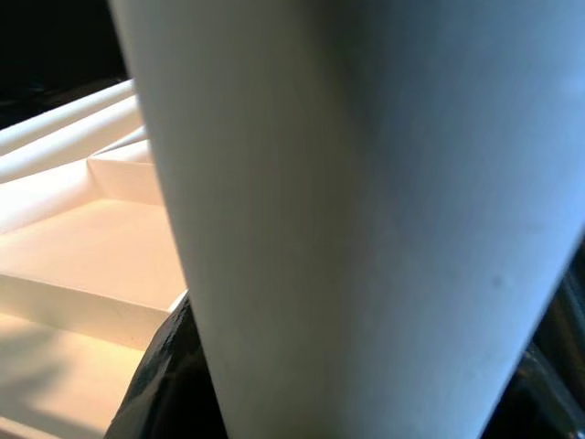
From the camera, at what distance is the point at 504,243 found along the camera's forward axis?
52 mm

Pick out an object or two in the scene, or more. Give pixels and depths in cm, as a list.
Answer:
- leg (356, 209): 4.7 cm

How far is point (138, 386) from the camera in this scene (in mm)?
60

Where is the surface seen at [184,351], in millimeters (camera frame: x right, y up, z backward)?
(-18, -23, -62)

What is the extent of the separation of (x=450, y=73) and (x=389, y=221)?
0.061 feet

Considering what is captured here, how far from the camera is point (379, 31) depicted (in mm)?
39

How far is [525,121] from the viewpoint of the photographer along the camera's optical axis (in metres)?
0.044

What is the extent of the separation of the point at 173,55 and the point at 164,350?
4.7 cm

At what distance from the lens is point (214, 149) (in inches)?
1.96

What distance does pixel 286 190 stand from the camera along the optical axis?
4.8 cm

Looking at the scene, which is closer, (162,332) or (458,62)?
(458,62)

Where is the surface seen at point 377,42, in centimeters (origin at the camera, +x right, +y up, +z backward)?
(0.9, 1.8, -3.9)

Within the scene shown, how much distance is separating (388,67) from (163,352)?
56 millimetres

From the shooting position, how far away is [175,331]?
0.064m

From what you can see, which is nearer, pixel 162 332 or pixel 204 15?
pixel 204 15

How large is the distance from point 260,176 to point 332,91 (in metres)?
0.014

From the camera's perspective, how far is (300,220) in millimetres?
49
